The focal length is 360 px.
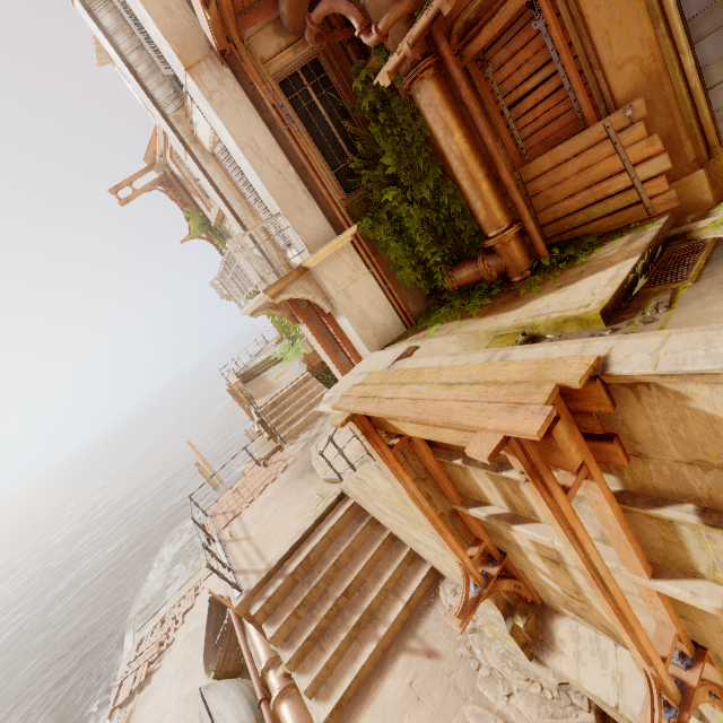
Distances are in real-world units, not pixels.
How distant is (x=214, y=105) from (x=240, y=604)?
9647mm

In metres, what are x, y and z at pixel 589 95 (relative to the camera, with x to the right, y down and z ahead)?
(3.28, -3.83, 5.20)

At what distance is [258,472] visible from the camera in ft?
40.9

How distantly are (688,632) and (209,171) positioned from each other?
11109 millimetres

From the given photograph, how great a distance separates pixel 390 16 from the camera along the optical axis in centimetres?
493

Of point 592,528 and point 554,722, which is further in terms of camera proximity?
point 554,722

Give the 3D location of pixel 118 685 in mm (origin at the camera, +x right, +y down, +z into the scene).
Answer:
(-10754, 14297, 15969)

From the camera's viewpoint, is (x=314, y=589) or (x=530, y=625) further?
(x=314, y=589)

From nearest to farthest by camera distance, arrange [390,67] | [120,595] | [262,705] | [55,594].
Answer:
1. [390,67]
2. [262,705]
3. [120,595]
4. [55,594]

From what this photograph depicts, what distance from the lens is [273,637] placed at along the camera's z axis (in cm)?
667

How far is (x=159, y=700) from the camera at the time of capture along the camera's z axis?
12977mm

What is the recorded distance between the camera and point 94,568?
123 ft

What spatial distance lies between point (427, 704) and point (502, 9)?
32.4 feet

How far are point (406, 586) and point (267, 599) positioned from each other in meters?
2.76

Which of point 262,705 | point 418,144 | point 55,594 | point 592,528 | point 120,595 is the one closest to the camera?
point 592,528

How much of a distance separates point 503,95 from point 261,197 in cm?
477

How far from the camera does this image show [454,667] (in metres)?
5.38

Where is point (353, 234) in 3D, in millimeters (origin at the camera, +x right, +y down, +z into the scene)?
(-173, -2598, 7391)

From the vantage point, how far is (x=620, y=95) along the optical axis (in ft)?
16.0

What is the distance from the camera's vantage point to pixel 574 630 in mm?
4090

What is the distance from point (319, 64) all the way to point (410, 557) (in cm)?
1006

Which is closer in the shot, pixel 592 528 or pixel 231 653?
pixel 592 528

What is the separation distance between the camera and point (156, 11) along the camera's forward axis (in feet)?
20.6
